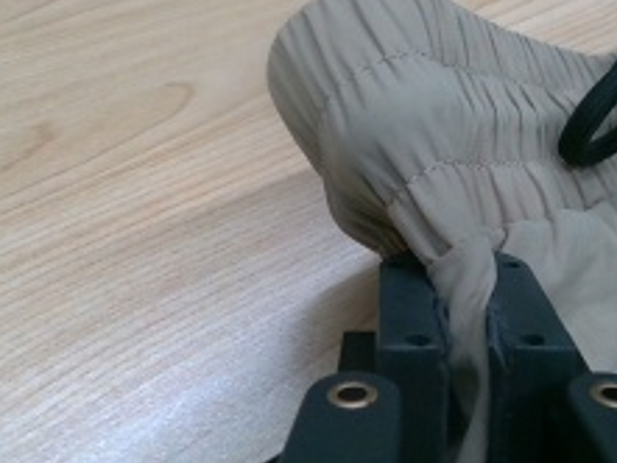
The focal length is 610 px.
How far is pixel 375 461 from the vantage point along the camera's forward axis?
0.060 metres

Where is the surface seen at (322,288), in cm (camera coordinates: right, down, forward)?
(0.4, 1.5, 15.6)

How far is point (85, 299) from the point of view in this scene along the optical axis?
0.505ft

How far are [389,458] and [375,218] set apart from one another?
0.077m

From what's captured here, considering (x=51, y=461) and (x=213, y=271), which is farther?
(x=213, y=271)

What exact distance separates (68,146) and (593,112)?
0.150 meters

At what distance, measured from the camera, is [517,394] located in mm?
78

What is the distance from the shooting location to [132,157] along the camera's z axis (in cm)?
18.1

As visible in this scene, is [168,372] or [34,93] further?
[34,93]

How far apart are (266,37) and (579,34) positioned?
0.115 m

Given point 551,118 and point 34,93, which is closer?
point 551,118

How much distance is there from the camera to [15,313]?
15.2 cm

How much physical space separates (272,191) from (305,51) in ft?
0.180

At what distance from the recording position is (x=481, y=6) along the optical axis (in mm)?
227

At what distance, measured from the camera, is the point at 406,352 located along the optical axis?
3.14 inches

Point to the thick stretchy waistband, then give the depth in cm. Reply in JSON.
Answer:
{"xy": [523, 126], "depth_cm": 17.2}

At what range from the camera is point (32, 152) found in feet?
0.597

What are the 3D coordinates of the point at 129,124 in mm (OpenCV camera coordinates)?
(-52, -31, 189)
